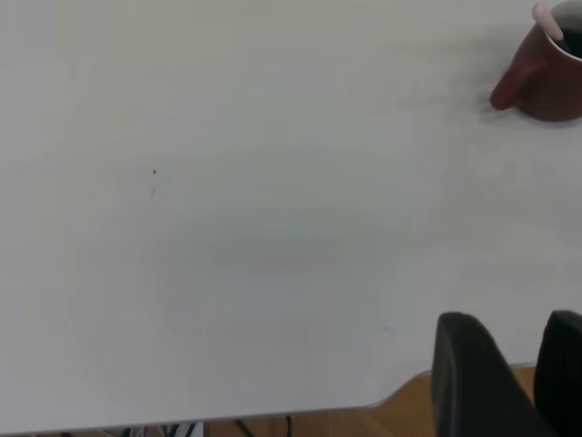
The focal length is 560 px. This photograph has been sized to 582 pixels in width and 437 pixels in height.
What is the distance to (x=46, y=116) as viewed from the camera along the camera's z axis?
1.899 feet

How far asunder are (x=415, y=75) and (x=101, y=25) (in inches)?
13.87

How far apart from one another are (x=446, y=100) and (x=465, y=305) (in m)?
0.220

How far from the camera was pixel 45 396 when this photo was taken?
461 mm

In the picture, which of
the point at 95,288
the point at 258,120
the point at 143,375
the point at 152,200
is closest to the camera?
the point at 143,375

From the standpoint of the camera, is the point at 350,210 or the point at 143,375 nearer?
the point at 143,375

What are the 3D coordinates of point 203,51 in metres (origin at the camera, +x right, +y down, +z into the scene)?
(-0.103, -0.190, 0.613)

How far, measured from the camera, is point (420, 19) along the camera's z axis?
2.058ft

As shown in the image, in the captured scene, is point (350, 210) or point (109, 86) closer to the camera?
point (350, 210)

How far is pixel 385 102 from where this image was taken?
1.904ft

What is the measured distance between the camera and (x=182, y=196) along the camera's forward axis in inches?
21.15

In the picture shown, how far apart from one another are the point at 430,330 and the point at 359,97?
9.94 inches

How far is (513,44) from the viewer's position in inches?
24.04

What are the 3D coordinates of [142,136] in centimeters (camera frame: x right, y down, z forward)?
(-15.7, -9.0, 56.7)

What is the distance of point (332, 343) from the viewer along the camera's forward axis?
1.557 ft

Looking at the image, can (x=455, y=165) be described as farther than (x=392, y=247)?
Yes

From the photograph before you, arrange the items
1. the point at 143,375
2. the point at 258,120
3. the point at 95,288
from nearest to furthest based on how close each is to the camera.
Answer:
the point at 143,375, the point at 95,288, the point at 258,120

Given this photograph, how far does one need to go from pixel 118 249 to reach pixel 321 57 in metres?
0.294

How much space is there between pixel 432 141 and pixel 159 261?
29.0 cm

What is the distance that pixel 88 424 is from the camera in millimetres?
451

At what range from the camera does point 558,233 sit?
0.515m

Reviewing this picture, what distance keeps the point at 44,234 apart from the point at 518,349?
434 millimetres

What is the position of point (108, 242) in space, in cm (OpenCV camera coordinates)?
(-17.4, 1.6, 51.8)
